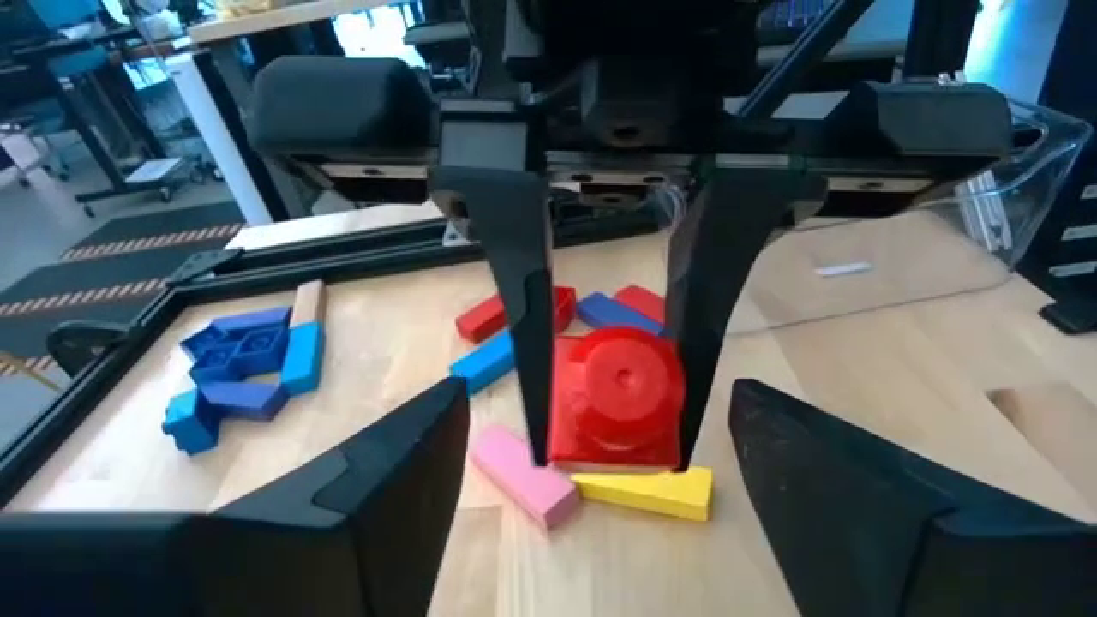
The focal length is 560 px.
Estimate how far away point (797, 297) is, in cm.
41.1
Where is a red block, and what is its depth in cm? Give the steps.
Location: (619, 377)
Edge pixels: (615, 464), (618, 327)
Size in the image = √((618 − 615)² + (464 − 327)²) = 137 px
True size ≈ 3.0 cm
Depth = focal length × true size / size in the image = 560 × 3.0 / 137 = 12.3 cm
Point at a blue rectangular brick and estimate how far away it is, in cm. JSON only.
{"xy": [485, 365], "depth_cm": 38.6}
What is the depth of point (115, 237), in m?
2.97
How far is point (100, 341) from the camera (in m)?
0.49
